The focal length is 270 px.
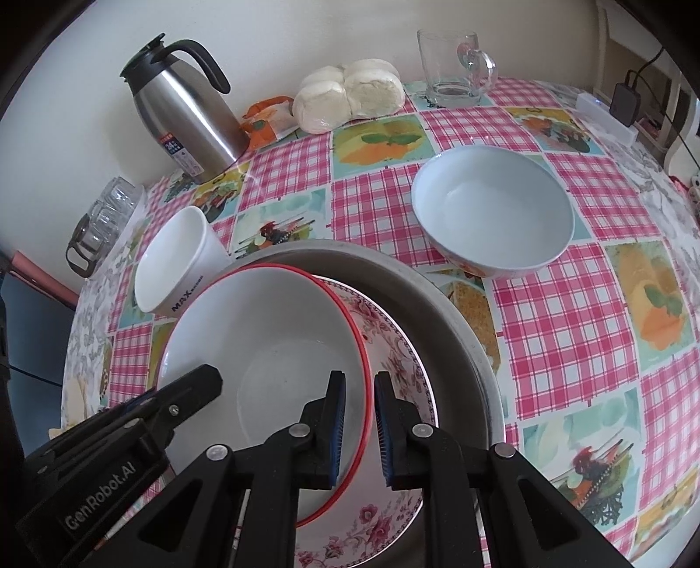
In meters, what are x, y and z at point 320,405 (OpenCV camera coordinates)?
(-0.013, 0.037, 0.098)

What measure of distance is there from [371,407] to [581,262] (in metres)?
0.215

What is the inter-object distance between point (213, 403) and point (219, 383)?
1.7 centimetres

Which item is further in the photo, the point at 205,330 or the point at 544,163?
the point at 544,163

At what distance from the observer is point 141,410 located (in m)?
0.077

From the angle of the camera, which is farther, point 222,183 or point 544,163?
point 222,183

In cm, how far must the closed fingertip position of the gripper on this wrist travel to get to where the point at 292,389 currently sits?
4.2

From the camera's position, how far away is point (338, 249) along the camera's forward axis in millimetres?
153

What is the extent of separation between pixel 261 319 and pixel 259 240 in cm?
15.4

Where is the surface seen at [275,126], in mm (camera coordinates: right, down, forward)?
(-116, -268, 317)

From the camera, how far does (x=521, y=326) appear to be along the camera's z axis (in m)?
0.166

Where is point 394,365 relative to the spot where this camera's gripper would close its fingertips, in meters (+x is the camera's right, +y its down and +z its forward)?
(0.019, -0.007, 0.007)

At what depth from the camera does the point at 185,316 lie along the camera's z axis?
121mm

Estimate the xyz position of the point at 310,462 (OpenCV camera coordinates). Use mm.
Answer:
(-13, 45, 69)

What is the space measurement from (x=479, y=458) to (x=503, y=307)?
0.137 meters

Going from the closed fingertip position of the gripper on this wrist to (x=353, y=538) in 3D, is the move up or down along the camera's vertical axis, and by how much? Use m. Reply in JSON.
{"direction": "down", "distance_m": 0.086}

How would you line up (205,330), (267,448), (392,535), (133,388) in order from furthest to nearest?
(133,388) → (205,330) → (392,535) → (267,448)

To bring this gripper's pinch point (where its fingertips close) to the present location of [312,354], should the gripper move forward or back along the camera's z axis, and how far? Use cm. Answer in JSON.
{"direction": "forward", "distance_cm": 1.9}

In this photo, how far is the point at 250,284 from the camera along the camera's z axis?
0.408 feet

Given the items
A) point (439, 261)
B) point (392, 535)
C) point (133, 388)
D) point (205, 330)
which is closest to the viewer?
point (392, 535)

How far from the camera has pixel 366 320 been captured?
5.75 inches

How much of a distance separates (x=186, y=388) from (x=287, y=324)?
0.065 metres

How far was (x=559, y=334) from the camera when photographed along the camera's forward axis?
0.505ft

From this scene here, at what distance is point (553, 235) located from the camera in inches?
5.52

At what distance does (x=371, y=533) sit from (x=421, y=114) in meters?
0.427

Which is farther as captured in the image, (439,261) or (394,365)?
(439,261)

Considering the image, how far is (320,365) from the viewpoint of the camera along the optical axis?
146 mm
